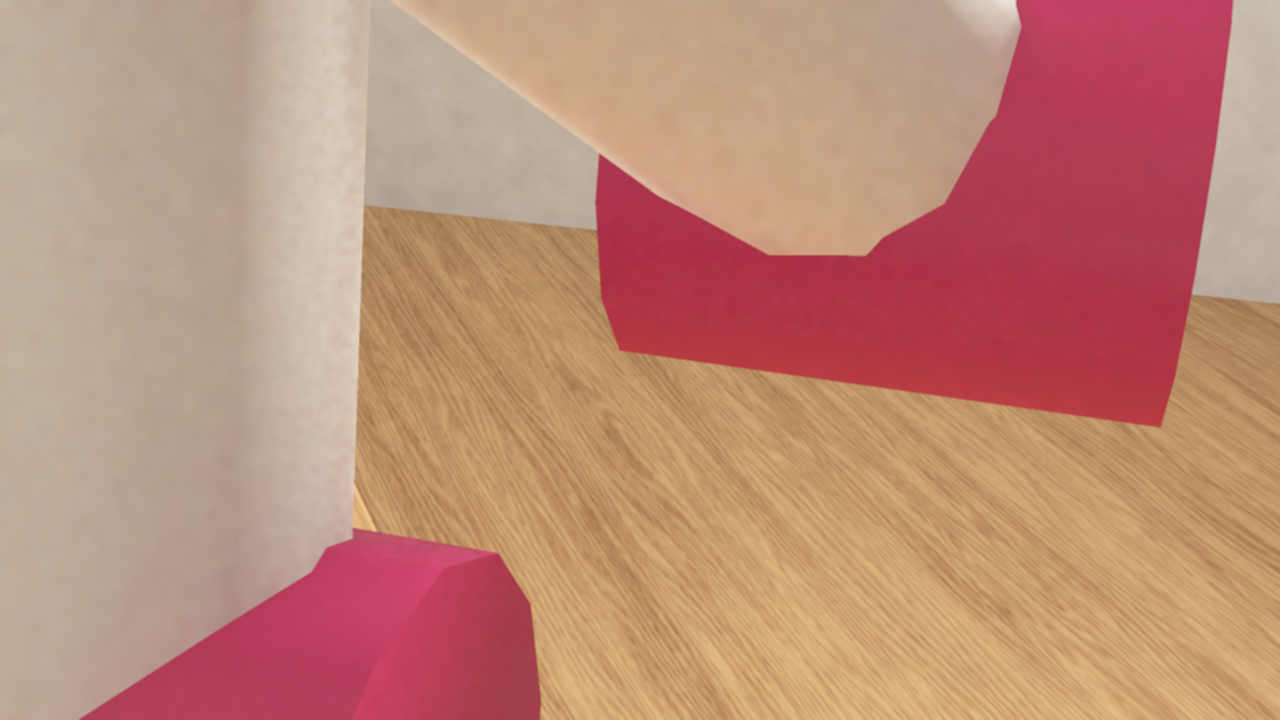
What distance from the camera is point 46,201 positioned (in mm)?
181

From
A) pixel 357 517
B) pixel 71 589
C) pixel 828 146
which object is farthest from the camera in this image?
pixel 357 517

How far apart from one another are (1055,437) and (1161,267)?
189.6 cm

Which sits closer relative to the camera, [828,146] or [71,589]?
[71,589]

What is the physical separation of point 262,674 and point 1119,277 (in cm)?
16.8

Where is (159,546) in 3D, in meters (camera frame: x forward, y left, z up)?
(0.198, 0.055, -0.021)

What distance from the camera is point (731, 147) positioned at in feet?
0.907

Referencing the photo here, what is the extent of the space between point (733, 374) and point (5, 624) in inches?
82.44

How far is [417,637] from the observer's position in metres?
0.212

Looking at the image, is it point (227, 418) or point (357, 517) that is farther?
point (357, 517)

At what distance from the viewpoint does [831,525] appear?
192.9cm

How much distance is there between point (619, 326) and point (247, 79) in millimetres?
158

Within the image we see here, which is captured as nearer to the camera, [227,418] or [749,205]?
[227,418]

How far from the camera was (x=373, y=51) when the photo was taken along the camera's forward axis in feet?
8.894

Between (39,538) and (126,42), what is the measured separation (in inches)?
2.19

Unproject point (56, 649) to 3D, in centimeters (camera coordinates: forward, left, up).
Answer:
(19.5, 6.6, -3.3)

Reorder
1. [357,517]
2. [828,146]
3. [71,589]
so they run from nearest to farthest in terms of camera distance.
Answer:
[71,589]
[828,146]
[357,517]

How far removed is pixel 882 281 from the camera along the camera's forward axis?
0.312 m

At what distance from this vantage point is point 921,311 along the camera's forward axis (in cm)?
31.3

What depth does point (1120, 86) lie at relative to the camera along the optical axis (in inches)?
11.58

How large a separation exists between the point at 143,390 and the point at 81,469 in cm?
1.1

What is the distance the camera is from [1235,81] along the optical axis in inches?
95.78

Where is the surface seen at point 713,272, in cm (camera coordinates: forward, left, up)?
(32.1, -1.4, 1.6)
